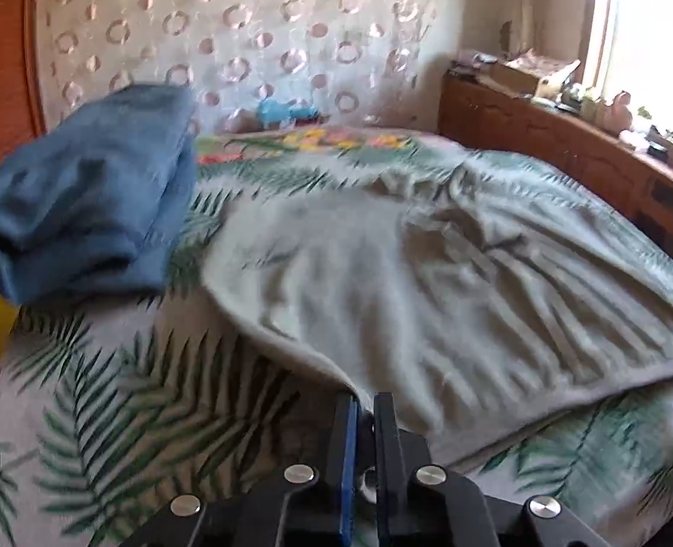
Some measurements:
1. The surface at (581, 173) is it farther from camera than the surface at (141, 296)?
Yes.
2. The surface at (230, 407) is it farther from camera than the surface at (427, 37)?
No.
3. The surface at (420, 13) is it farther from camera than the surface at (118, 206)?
Yes.
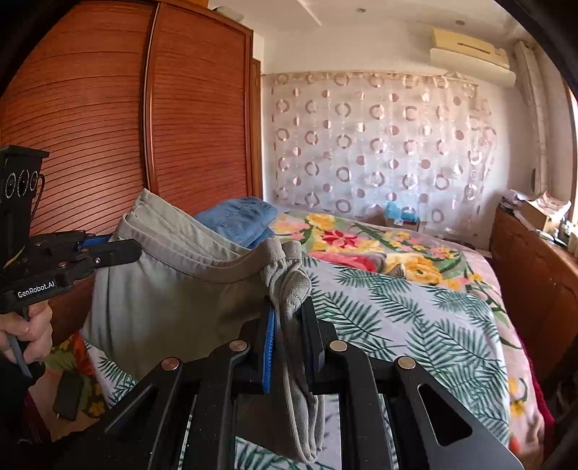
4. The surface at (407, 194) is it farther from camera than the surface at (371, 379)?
Yes.
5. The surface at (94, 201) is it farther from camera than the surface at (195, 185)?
No.
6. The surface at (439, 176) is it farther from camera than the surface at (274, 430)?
Yes.
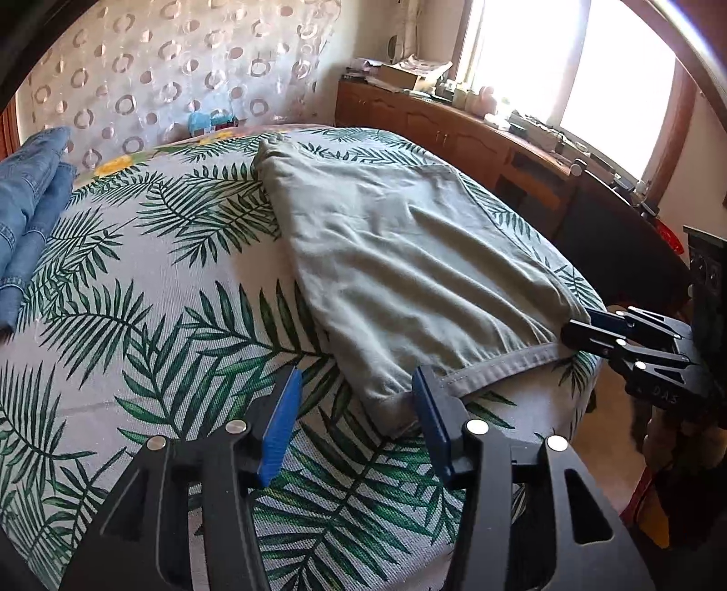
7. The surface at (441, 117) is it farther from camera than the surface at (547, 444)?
Yes.
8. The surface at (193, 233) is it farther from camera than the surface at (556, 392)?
Yes.
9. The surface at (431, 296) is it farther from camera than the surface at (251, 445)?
Yes.
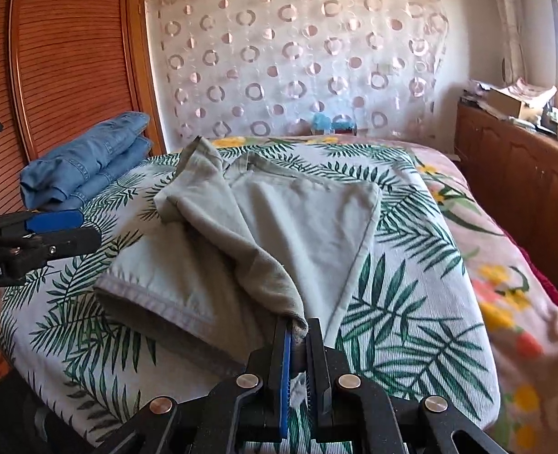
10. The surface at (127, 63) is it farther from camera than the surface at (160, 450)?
Yes.
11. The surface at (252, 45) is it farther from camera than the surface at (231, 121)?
No.
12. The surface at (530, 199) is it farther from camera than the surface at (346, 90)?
No.
